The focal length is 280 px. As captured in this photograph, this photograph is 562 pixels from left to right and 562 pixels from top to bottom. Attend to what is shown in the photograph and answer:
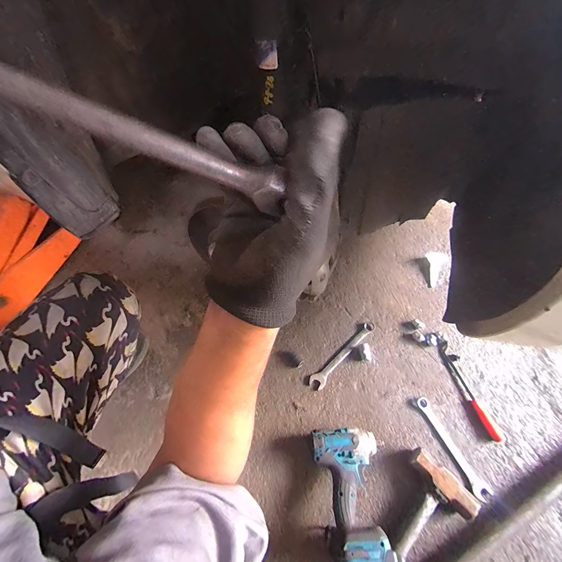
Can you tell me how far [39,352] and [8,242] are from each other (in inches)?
23.34

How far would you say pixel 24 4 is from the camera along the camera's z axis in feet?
1.057

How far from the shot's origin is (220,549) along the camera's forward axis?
0.235 meters

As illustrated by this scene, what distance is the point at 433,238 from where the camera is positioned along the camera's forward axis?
0.880 m

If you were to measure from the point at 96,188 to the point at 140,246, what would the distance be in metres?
0.380

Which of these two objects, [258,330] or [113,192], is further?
[113,192]

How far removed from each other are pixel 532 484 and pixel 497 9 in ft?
2.677

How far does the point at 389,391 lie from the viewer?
0.656 m

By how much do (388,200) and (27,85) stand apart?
599mm

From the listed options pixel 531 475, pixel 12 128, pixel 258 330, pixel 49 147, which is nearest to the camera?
pixel 258 330

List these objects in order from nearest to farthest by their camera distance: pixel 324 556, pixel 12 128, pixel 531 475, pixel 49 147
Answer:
pixel 12 128
pixel 49 147
pixel 324 556
pixel 531 475

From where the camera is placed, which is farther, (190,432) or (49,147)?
(49,147)

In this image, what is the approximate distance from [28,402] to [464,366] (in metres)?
0.828

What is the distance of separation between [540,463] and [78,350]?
2.861 feet

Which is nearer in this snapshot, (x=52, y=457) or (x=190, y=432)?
(x=190, y=432)

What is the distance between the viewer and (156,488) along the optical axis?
9.50 inches

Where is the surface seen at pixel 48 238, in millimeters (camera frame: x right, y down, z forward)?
(-656, -120, 785)

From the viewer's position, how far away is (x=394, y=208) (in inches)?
24.43

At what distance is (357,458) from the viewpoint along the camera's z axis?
556 millimetres

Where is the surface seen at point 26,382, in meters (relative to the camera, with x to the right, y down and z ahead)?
(-0.296, 0.118, 0.323)

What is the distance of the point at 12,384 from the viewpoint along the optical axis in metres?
0.322

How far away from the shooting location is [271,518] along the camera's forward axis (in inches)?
21.38

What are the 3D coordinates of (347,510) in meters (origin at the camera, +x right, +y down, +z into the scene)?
(0.120, 0.413, 0.500)
